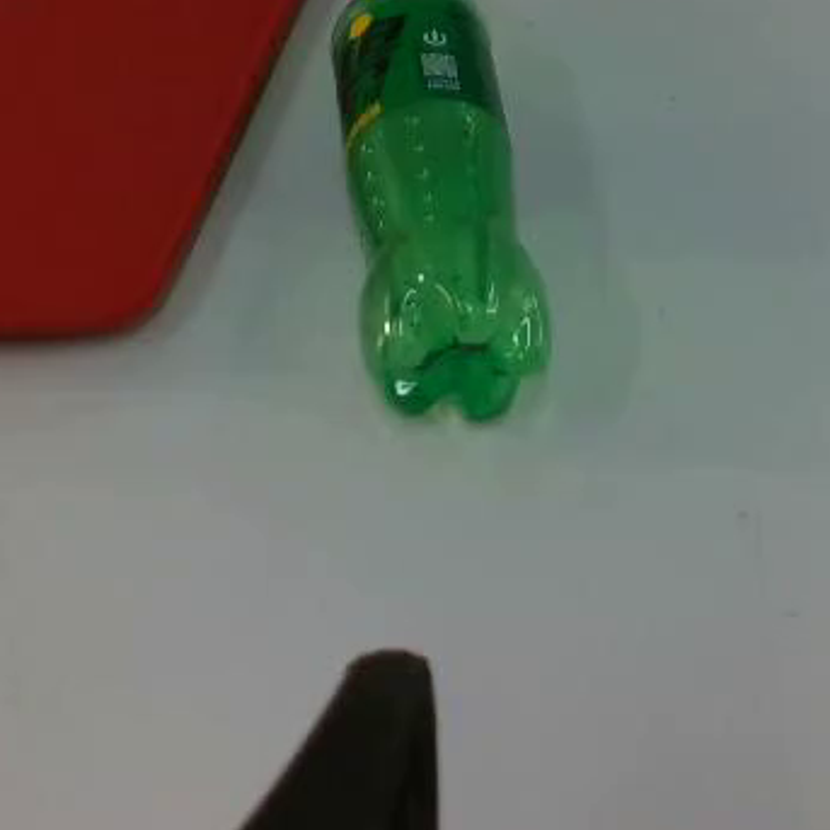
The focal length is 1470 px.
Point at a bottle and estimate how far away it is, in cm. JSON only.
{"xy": [456, 318], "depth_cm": 45.8}
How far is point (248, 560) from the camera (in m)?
0.45
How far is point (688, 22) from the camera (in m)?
0.62
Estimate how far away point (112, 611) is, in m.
0.44
